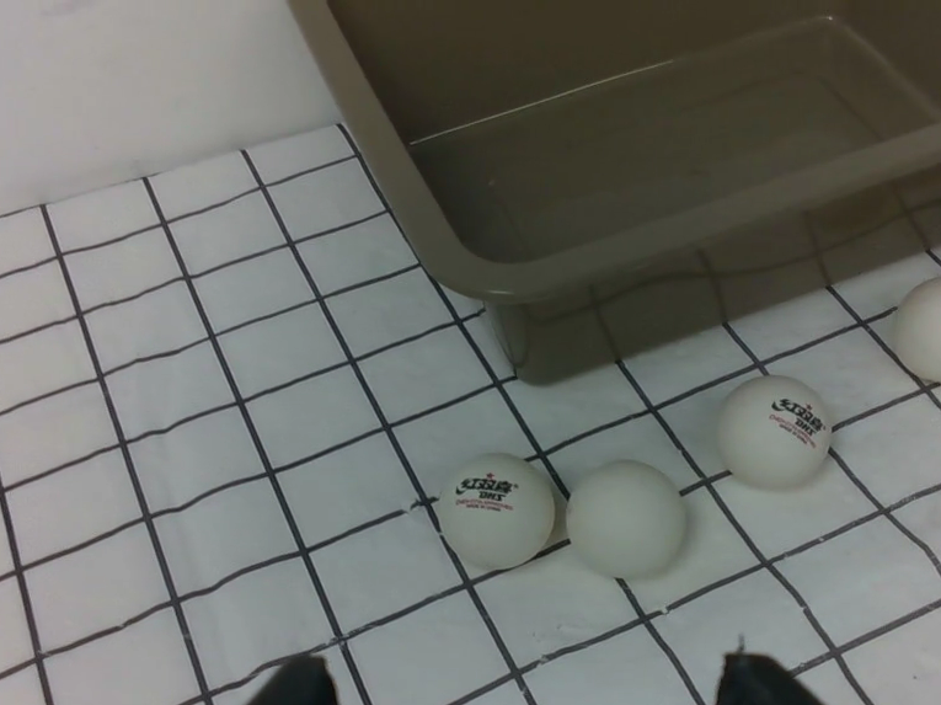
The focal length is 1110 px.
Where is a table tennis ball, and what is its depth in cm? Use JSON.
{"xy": [624, 506], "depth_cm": 35.8}
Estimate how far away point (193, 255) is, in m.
0.493
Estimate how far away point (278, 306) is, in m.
0.471
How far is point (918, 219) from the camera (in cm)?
43.3
